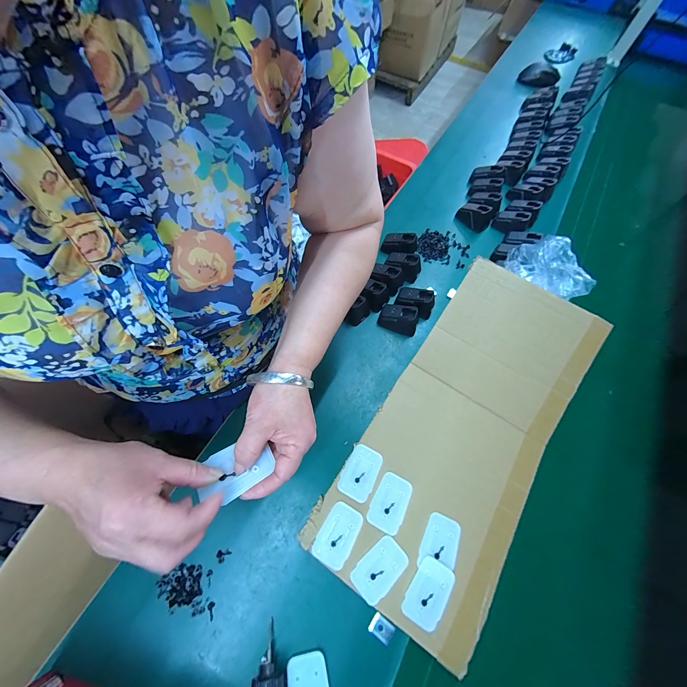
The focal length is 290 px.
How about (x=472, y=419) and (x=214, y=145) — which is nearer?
(x=214, y=145)

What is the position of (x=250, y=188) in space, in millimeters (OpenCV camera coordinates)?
(-59, -99, 186)

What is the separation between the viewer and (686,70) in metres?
0.915

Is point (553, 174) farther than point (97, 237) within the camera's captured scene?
Yes

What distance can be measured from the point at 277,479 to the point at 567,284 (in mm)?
529

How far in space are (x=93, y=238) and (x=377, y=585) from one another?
448 millimetres

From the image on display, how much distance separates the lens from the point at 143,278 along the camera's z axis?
7.33 inches

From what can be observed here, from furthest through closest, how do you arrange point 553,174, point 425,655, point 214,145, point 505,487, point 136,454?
point 553,174 > point 505,487 > point 425,655 > point 136,454 > point 214,145

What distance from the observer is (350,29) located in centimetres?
16.4

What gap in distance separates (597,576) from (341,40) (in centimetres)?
75.8

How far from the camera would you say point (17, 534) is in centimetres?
52.9

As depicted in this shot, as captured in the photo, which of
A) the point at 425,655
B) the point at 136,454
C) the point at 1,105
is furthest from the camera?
the point at 425,655

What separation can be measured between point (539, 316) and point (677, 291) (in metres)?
1.060

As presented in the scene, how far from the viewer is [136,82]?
5.26 inches

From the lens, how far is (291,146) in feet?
0.621

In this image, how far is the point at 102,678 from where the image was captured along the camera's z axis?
0.321 metres

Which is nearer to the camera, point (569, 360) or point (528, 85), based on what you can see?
point (569, 360)

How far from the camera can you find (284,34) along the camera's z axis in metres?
0.148

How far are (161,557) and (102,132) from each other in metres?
0.257

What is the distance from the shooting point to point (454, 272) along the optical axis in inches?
22.87

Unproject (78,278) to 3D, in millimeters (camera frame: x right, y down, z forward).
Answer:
(-159, -39, 175)

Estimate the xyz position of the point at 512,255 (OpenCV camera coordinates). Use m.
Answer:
(0.291, -0.152, 0.502)

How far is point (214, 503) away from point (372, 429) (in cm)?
25.9
